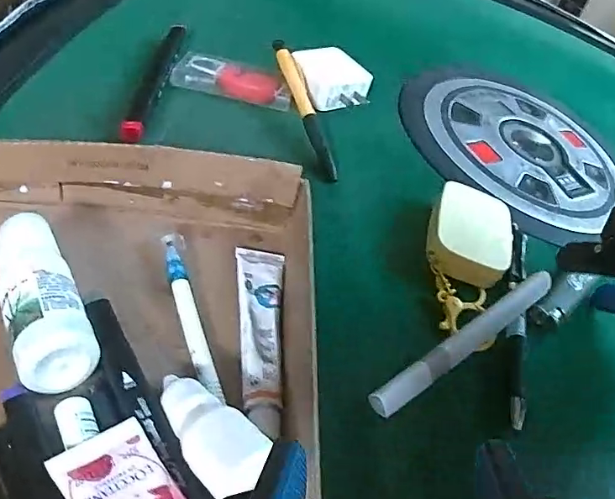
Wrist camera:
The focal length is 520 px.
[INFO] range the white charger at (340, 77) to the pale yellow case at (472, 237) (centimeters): 15.9
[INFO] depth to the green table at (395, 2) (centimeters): 55.4
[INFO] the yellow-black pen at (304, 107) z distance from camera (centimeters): 33.7
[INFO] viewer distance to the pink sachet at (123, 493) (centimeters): 14.6
